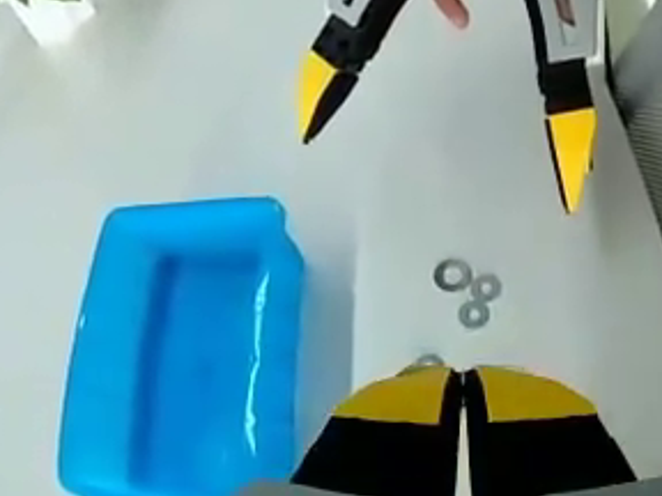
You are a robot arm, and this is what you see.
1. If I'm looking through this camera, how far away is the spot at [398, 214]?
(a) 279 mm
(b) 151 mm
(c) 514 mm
(a)
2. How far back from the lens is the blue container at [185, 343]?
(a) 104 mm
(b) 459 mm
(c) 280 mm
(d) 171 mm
(c)
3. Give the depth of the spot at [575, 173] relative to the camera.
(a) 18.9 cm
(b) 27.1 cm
(a)
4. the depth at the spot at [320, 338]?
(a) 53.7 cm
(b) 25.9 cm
(b)
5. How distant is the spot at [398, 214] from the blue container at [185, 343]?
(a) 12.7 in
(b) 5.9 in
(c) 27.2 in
(b)
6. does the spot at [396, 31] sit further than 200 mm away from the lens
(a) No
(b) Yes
(b)
